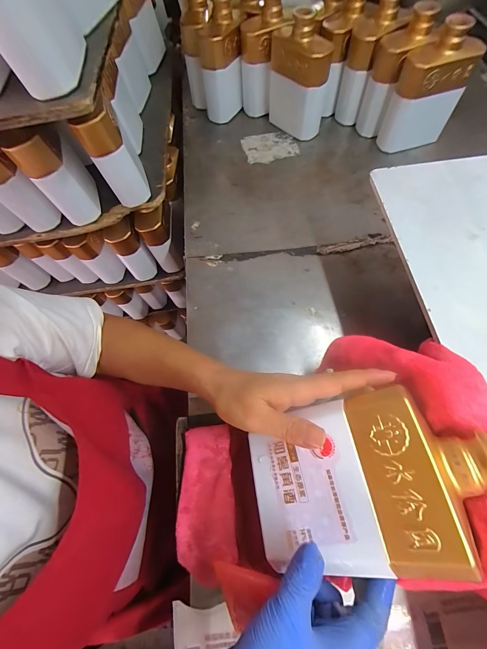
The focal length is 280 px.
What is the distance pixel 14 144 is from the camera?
37.5 cm

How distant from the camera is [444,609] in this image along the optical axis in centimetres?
25.3

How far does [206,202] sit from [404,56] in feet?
1.180

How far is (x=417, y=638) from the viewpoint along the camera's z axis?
250 mm

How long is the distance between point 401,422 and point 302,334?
0.659ft

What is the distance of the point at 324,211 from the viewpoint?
470mm

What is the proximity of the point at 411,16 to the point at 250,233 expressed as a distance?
0.376 meters

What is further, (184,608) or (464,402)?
(184,608)

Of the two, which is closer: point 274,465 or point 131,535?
point 274,465

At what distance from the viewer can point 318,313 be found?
39.2 cm

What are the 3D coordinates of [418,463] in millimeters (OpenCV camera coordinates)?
(110, 87, 174)

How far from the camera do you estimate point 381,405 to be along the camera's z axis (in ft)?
0.644

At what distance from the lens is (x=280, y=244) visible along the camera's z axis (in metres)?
0.449

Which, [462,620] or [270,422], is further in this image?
[462,620]

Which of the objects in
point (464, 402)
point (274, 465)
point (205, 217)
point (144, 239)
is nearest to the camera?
point (464, 402)

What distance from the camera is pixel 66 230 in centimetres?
47.8

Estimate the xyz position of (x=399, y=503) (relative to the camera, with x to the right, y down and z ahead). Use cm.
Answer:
(9.7, 11.2, 17.3)

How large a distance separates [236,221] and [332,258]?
0.174m

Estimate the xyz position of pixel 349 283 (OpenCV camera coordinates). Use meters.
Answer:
(0.159, -0.062, 0.415)

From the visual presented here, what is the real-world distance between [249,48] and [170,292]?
504mm

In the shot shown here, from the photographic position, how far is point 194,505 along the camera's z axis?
0.841 ft

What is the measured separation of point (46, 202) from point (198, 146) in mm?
299

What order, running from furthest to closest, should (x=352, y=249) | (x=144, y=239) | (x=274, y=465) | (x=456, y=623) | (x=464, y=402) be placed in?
(x=144, y=239) > (x=352, y=249) > (x=456, y=623) > (x=274, y=465) > (x=464, y=402)
